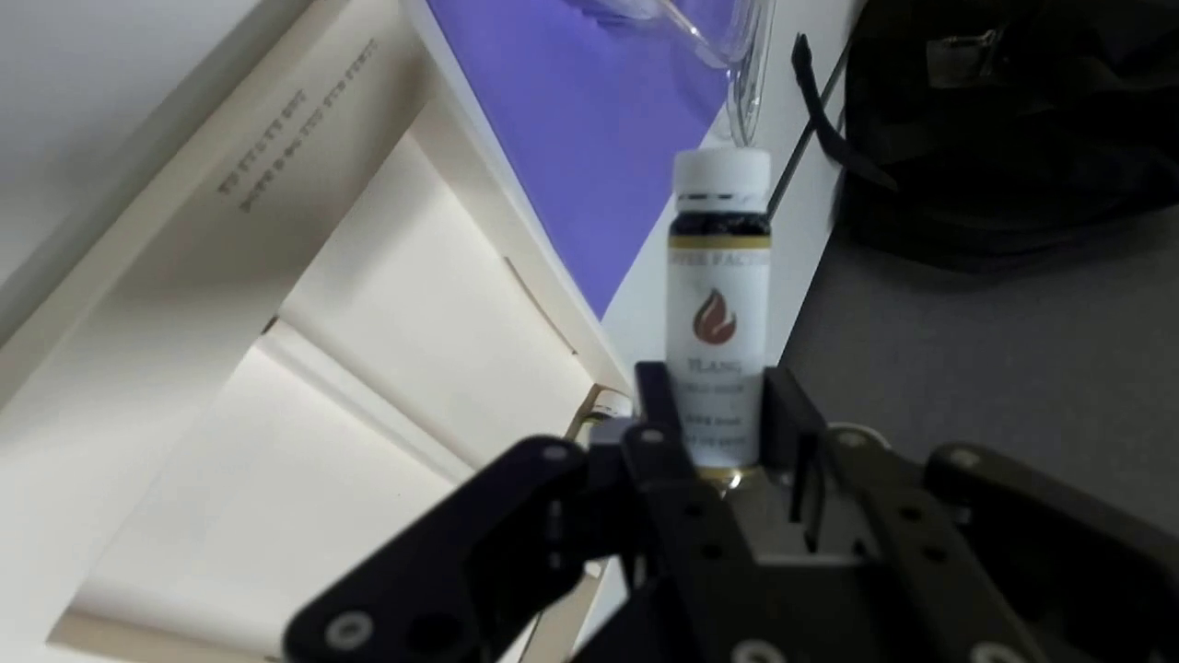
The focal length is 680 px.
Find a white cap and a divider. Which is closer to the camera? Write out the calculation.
White cap: pixel (722, 180), depth ≈ 15.1 cm
Divider: pixel (368, 402), depth ≈ 24.0 cm
Depths: 15.1 < 24.0
Closer: white cap
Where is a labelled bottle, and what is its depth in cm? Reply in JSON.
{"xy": [719, 294], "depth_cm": 15.4}
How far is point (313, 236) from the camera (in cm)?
18.0
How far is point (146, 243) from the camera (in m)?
0.147
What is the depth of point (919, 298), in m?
0.727
